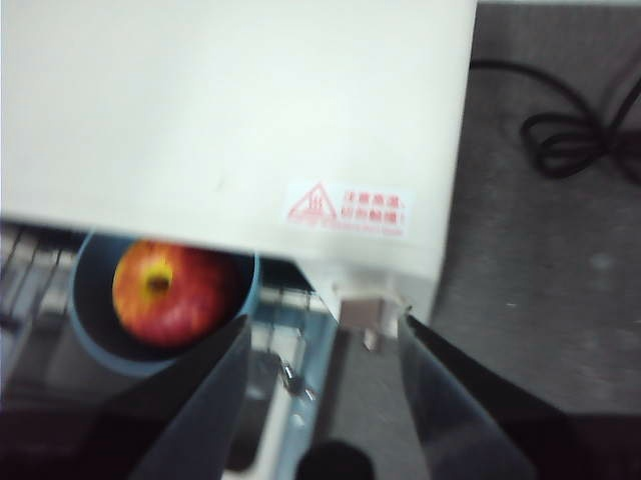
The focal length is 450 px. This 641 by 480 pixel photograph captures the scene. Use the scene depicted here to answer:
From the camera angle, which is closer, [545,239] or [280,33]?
[280,33]

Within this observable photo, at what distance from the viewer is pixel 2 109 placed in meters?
0.230

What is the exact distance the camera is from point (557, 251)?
1.221 ft

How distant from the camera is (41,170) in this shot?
215 millimetres

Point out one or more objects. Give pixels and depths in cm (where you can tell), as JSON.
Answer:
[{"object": "cord", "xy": [571, 130]}, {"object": "apple", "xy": [172, 290], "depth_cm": 25.7}, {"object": "bowl", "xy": [100, 340], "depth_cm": 26.0}]

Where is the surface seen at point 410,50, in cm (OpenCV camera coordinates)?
(3.7, -8.6, 20.7)

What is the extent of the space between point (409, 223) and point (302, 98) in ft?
0.257

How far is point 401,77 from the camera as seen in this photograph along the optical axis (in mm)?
204

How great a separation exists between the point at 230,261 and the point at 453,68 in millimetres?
167

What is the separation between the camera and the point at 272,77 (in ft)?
0.704

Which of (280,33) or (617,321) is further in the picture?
(617,321)

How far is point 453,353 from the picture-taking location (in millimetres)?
104

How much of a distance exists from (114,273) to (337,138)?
0.186 meters

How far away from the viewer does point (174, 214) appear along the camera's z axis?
196 millimetres

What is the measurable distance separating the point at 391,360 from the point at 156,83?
0.260m

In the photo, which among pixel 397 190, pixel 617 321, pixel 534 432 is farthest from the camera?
pixel 617 321

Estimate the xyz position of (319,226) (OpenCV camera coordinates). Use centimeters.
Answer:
(-0.4, -0.5, 18.4)

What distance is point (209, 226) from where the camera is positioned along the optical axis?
19.3cm
